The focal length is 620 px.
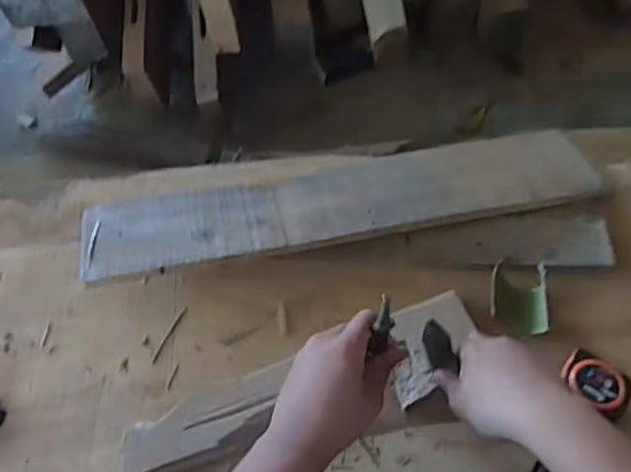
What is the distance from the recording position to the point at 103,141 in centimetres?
124.0

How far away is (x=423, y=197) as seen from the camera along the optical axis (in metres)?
0.703

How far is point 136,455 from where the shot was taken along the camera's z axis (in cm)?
59.1

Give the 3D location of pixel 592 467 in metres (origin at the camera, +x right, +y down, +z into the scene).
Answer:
(0.177, 0.148, 0.393)

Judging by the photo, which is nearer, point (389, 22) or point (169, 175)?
point (169, 175)

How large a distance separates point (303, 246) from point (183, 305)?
14.9 cm

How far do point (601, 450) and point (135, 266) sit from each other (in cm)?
46.8

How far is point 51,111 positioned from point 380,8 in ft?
2.575

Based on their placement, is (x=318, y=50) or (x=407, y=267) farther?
(x=318, y=50)

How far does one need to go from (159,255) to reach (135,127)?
659 millimetres

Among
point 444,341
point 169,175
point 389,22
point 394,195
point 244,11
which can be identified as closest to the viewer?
point 444,341

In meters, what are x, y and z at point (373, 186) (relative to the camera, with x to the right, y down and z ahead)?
(0.068, -0.059, 0.730)

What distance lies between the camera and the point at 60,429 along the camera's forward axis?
63.0cm

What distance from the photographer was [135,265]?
25.87 inches

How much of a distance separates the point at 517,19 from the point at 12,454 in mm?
1084

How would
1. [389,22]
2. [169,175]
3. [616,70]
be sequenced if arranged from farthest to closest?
[616,70] > [389,22] > [169,175]

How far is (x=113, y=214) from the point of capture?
2.335 ft

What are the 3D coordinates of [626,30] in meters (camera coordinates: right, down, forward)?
(0.710, -0.470, 1.393)

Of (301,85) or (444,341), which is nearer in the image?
(444,341)

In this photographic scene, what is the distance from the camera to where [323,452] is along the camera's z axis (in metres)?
0.458

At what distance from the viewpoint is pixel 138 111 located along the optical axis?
124.2 centimetres

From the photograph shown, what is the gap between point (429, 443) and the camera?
597 millimetres

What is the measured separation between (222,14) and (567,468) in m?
0.936
